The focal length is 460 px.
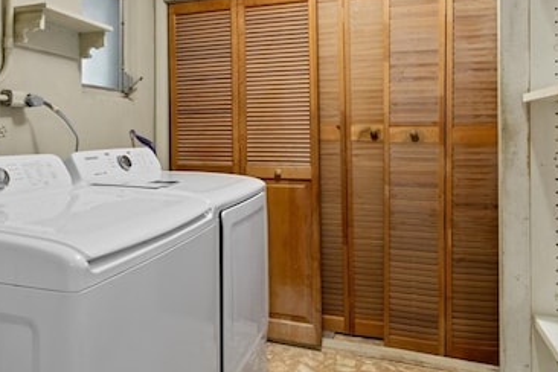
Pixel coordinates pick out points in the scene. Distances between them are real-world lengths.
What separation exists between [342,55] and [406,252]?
1098 millimetres

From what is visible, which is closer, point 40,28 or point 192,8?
point 40,28

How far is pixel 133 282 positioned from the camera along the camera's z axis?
38.5 inches

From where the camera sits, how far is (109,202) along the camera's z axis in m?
1.27

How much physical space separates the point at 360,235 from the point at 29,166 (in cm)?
175

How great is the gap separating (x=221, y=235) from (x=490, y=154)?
154 cm

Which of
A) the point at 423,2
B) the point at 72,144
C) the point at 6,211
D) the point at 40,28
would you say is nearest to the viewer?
the point at 6,211

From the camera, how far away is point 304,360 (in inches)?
99.1

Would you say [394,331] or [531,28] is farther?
[394,331]

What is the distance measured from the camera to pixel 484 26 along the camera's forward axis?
233 cm

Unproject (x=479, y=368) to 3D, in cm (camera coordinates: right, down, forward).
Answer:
(96, 87, 250)

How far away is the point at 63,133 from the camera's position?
1963mm

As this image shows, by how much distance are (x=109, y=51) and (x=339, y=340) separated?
2051 millimetres

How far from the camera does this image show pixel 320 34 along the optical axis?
2.54 metres

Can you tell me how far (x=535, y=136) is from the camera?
4.06 feet

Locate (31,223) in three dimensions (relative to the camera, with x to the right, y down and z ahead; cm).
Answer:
(-55, 8, 97)

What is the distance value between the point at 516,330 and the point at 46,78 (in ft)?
6.14

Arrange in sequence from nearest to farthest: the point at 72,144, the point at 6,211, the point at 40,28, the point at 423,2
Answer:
the point at 6,211 → the point at 40,28 → the point at 72,144 → the point at 423,2

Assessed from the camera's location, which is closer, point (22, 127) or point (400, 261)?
point (22, 127)

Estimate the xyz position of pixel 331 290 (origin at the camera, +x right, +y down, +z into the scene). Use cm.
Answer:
(28, 57, 271)

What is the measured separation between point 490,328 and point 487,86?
47.0 inches

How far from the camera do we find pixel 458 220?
2.46 metres

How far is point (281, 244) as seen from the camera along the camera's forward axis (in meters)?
2.62
